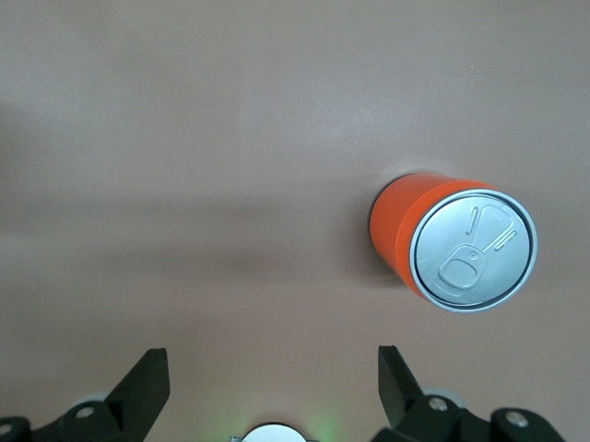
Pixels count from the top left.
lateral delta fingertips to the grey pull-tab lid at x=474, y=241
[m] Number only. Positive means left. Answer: -0.236
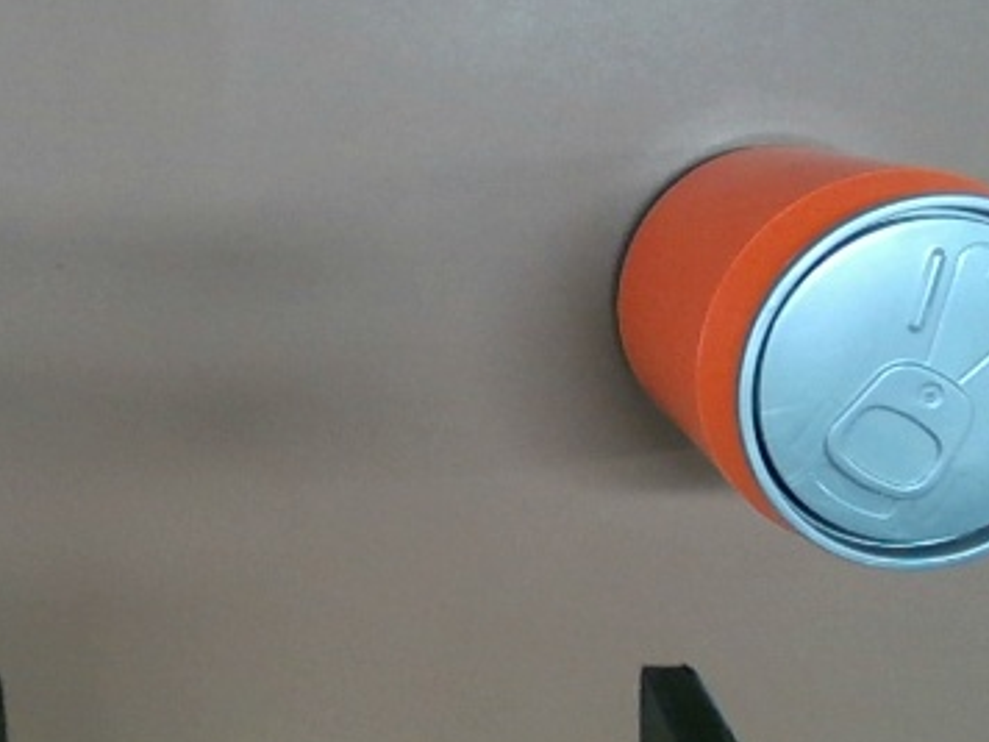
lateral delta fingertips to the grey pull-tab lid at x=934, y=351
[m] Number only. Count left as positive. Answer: -0.238
